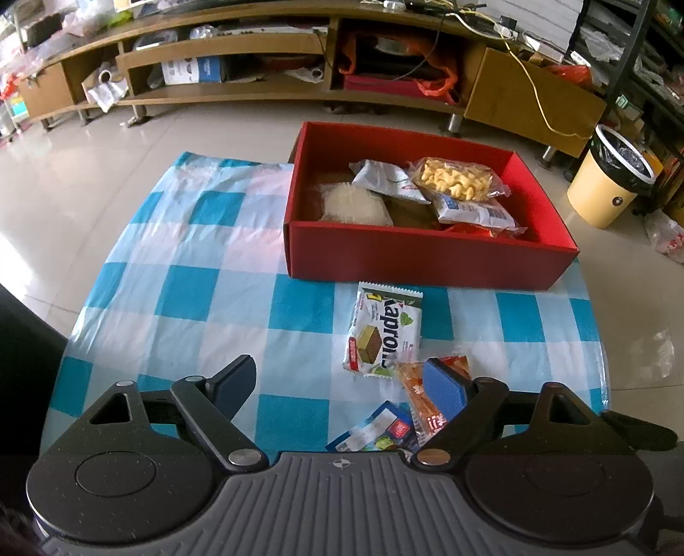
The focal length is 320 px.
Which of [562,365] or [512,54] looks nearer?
[562,365]

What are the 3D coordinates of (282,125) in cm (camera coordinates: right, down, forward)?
(-18.3, -50.8, 88.7)

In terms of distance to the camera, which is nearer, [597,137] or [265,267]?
[265,267]

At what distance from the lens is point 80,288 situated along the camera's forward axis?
562mm

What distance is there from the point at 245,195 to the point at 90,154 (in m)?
1.006

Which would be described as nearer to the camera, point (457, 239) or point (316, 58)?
point (457, 239)

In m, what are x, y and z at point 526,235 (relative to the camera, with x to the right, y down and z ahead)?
(0.227, -0.067, 0.342)

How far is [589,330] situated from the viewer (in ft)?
0.963

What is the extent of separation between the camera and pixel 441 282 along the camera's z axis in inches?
11.71

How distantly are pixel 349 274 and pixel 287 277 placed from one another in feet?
0.190

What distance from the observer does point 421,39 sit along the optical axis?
0.679 m

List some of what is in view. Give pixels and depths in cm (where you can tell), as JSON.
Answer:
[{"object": "yellow waste bin", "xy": [611, 180]}, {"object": "blue packet", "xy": [376, 432], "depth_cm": 22.1}, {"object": "white wafer pack", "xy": [385, 329], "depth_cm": 25.7}, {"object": "red box", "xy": [428, 261], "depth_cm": 27.0}, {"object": "orange packet", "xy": [421, 398]}, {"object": "long wooden TV cabinet", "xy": [299, 56]}]

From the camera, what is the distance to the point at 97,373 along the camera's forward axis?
0.731 ft

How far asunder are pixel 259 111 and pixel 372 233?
3.036 feet

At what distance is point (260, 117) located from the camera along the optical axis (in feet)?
2.969

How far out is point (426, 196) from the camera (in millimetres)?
324

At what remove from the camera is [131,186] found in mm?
731

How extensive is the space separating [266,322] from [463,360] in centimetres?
17.3
